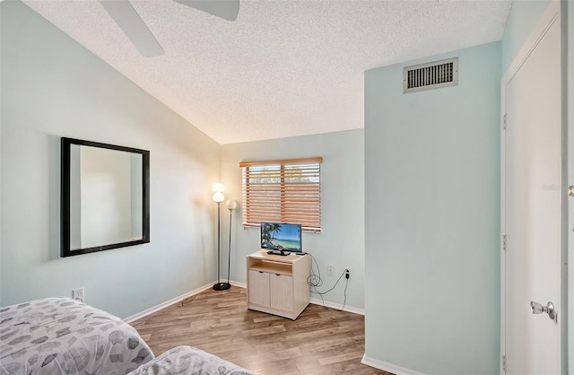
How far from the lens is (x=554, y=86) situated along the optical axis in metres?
0.99

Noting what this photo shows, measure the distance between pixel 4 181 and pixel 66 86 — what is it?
98cm

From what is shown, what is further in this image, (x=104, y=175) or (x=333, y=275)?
(x=333, y=275)

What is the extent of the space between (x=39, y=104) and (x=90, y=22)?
832 millimetres

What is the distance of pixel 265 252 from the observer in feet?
11.0

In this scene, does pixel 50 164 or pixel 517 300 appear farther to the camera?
pixel 50 164

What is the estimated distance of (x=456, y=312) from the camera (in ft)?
6.00

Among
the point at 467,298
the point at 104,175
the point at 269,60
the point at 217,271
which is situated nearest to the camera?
the point at 467,298

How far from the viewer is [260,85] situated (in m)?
2.57

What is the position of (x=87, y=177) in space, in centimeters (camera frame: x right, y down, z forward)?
(-197, -10, 252)

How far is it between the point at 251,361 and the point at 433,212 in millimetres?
1927

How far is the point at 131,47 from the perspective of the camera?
7.81 ft

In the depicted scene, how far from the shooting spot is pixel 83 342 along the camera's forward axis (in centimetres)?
137

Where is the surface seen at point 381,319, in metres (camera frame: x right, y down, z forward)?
(0.77, 1.08, 2.08)

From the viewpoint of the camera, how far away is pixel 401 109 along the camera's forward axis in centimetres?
202

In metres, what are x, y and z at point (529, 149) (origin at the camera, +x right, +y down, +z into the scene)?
(1.19, -0.19, 1.26)

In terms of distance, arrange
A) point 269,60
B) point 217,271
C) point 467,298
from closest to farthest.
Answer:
point 467,298 → point 269,60 → point 217,271

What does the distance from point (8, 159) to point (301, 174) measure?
110 inches

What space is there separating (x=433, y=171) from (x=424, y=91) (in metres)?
0.62

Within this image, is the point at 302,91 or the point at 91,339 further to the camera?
the point at 302,91

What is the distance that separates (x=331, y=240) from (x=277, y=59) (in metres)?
2.13

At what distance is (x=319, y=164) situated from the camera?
10.8ft

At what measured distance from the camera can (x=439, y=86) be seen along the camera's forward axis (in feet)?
6.22
